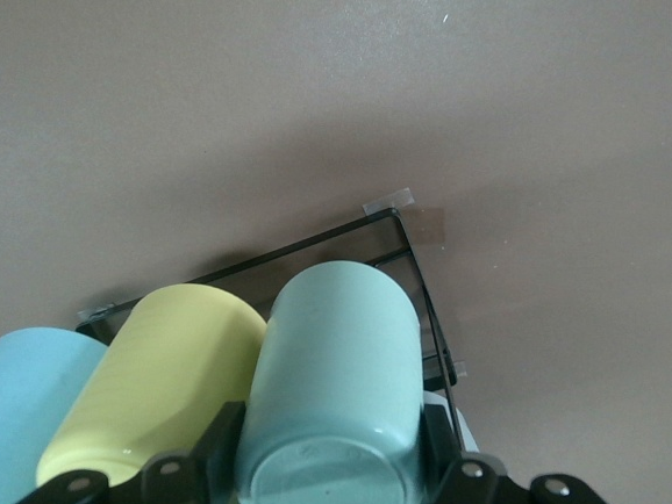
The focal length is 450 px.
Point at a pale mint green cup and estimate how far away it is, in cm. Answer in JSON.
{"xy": [335, 376], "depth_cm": 13.1}
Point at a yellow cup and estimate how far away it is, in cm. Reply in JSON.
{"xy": [168, 372], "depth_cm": 16.0}
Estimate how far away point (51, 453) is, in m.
0.140
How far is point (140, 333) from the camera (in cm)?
17.6
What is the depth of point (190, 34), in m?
0.240
